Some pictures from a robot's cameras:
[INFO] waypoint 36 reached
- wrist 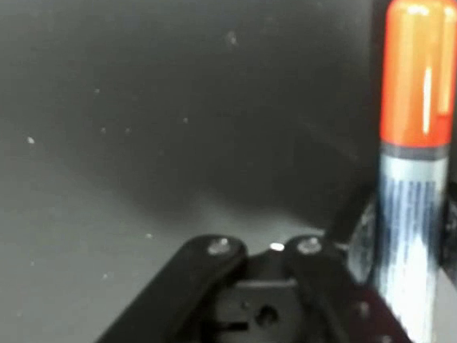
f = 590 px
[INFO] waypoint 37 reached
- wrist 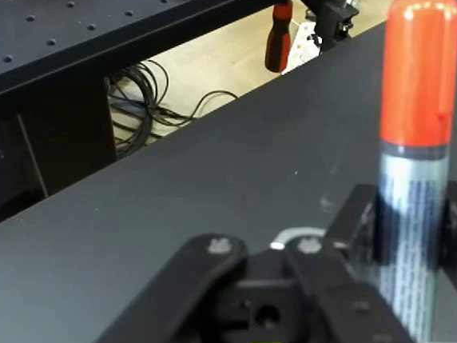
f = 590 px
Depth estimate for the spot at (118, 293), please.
~37.8 cm
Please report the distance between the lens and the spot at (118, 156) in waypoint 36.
~15.8 cm
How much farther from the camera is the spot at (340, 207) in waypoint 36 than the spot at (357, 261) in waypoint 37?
4.5 cm
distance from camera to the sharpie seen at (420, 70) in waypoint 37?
~13.7 cm
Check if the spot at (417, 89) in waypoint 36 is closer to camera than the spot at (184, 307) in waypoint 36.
nope
